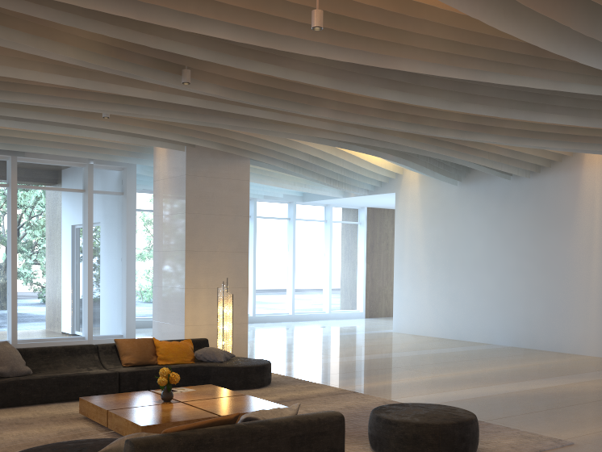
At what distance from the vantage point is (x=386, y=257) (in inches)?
910

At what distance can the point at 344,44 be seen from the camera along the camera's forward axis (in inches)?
254

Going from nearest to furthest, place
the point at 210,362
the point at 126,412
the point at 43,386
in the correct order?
the point at 126,412, the point at 43,386, the point at 210,362

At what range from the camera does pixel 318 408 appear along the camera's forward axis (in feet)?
26.7

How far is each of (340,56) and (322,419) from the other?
3.27 metres

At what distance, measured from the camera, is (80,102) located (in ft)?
28.3

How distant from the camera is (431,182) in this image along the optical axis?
17.1m

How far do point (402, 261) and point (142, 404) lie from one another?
11.5m

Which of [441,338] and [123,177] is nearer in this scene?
[123,177]

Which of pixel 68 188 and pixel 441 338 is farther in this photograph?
pixel 441 338

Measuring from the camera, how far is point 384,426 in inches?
238

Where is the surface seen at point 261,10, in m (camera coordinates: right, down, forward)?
(-0.31, -1.70, 5.84)

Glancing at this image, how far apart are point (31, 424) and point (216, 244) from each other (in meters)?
5.53

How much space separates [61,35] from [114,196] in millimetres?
7769

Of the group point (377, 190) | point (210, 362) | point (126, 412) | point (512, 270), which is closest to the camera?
point (126, 412)

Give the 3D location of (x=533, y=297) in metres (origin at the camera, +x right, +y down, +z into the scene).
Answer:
(4.78, 1.47, 14.68)

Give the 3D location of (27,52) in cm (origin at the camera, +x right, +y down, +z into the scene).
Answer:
(-240, -152, 642)

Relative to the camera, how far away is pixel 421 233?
1730 cm

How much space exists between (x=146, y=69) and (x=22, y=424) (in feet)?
12.4

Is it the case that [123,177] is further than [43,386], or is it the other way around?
[123,177]

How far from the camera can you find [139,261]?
60.0ft

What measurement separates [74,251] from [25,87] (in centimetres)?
566

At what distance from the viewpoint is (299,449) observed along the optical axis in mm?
4915
